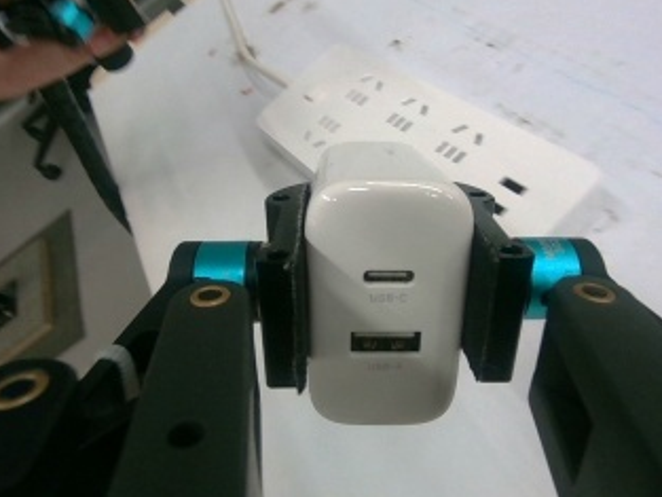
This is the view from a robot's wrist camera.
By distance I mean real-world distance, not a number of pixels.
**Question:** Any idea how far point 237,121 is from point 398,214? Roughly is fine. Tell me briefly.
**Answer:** Straight-line distance, point 237,121 to point 398,214: 0.33 meters.

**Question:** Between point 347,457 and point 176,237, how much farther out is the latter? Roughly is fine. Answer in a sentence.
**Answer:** Along the optical axis, point 176,237 is offset behind point 347,457 by 0.13 meters.

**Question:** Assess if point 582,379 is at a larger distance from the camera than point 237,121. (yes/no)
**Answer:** no

